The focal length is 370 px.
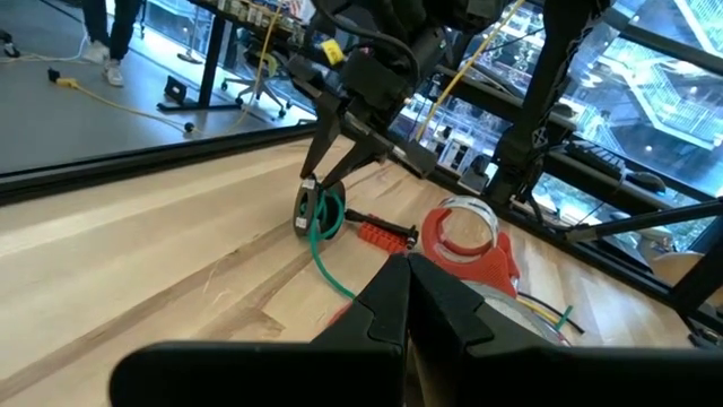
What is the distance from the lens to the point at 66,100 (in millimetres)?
2229

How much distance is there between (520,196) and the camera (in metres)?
0.74

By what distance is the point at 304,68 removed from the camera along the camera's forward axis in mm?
365

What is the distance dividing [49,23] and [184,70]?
1.23 meters

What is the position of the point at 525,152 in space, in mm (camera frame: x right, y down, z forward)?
(288, -99, 654)

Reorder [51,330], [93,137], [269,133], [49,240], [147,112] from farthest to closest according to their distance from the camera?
[147,112]
[93,137]
[269,133]
[49,240]
[51,330]

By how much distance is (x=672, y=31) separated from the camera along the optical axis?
298.8 centimetres

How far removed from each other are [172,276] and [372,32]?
10.68 inches

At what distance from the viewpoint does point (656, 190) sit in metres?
1.01

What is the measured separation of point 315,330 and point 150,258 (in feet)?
0.48

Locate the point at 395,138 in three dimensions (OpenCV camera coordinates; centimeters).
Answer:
(3.1, -6.9, 36.8)

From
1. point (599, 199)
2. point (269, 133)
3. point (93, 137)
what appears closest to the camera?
point (269, 133)

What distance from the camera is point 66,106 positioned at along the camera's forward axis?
2.16 metres

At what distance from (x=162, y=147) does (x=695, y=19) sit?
4.06 metres

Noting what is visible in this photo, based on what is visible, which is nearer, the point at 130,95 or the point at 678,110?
the point at 130,95

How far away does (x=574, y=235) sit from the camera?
0.68 meters

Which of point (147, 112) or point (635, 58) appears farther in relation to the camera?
point (635, 58)

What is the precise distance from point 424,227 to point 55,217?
0.36 metres

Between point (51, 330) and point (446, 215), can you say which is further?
point (446, 215)

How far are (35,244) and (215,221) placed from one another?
13.8cm

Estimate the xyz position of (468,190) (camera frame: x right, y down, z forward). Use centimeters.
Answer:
(20.6, -3.4, 73.0)

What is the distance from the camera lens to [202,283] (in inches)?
11.57

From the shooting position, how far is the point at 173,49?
3875 mm
